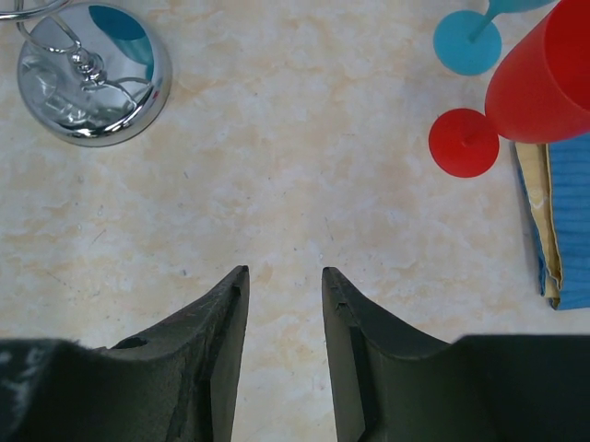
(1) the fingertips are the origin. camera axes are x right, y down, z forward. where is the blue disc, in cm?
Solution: (18.7, -19.9, 23.4)
